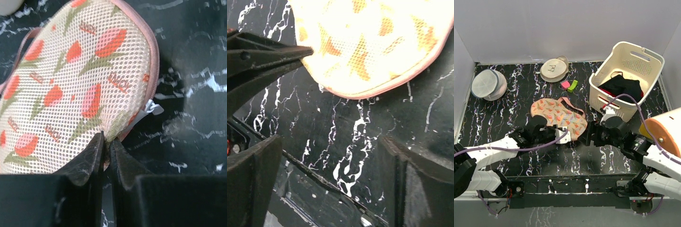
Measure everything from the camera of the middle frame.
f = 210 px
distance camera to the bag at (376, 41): 0.20 meters
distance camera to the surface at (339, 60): 0.22 meters
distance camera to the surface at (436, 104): 0.23 meters
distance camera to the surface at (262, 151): 0.11 meters
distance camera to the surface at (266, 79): 0.21 meters
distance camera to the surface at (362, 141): 0.28 meters
